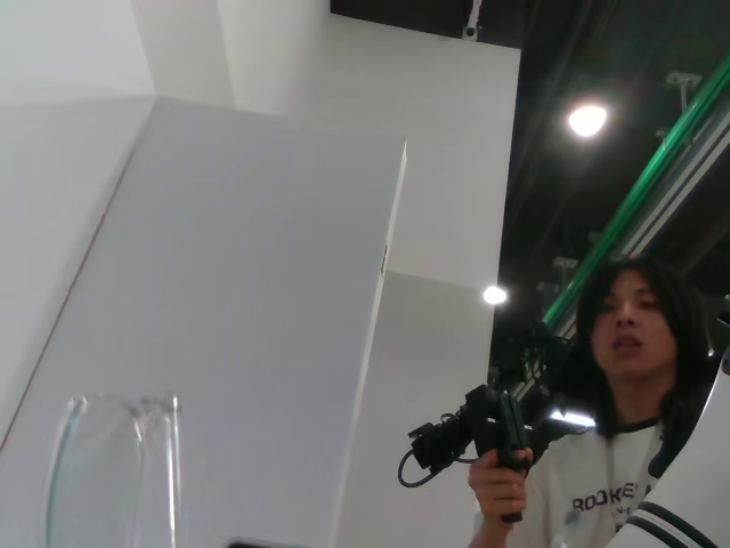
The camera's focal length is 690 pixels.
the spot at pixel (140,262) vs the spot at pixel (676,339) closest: The spot at pixel (140,262)
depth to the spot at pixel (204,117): 103.1 cm
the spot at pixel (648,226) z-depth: 294.8 cm
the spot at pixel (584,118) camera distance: 335.1 cm
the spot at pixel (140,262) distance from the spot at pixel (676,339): 80.5 cm
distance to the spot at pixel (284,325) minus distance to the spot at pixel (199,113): -13.9 cm
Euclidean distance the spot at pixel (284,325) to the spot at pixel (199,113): 36.4 cm
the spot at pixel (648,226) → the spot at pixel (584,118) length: 69.5 cm
